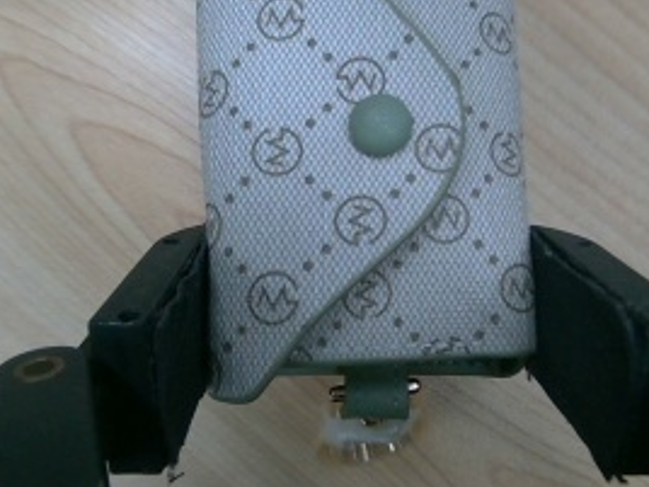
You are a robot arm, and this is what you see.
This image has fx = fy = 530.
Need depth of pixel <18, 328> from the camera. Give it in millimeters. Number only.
140
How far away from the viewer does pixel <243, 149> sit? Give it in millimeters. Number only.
84
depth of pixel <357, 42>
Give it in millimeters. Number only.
83
